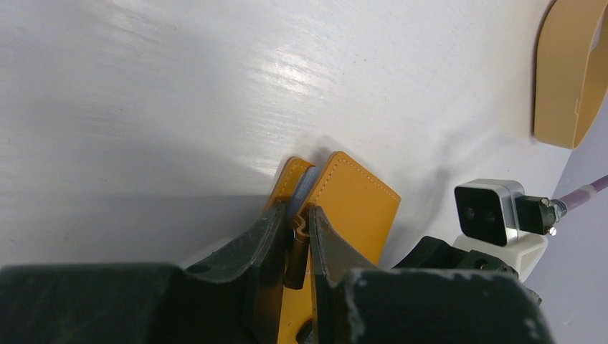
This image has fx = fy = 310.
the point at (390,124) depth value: 7.2 inches
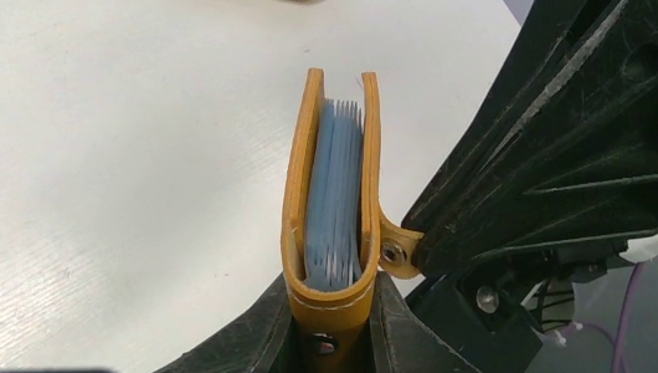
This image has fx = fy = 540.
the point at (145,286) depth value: 17.4 inches
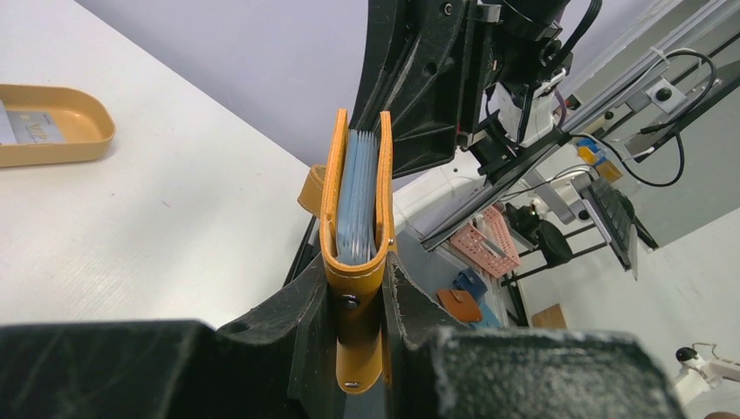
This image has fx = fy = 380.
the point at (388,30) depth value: 9.0 inches
